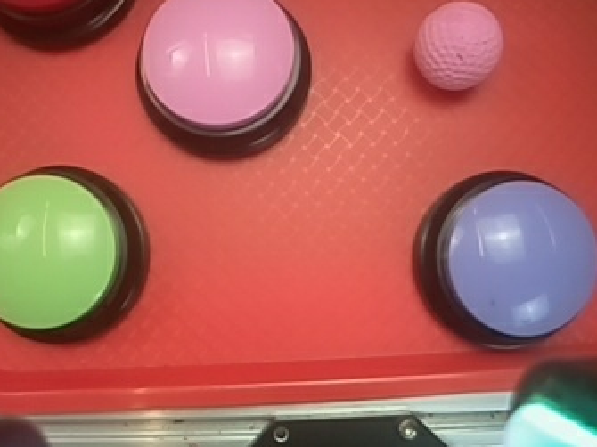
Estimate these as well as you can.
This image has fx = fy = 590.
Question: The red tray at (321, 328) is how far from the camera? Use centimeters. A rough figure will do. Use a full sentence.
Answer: From where the picture was taken, the red tray at (321, 328) is about 31 centimeters away.

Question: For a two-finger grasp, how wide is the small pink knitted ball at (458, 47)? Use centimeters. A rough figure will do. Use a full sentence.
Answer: The physical width of the small pink knitted ball at (458, 47) comes out to 5 centimeters.

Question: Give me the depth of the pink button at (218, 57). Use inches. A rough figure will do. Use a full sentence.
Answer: Looking through the camera, the pink button at (218, 57) is about 11 inches away.

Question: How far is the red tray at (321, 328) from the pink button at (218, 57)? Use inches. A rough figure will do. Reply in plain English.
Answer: Straight-line distance, the red tray at (321, 328) to the pink button at (218, 57): 6 inches.

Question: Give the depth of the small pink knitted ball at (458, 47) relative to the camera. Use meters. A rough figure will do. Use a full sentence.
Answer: The estimated depth of the small pink knitted ball at (458, 47) from the camera is 0.30 meters.

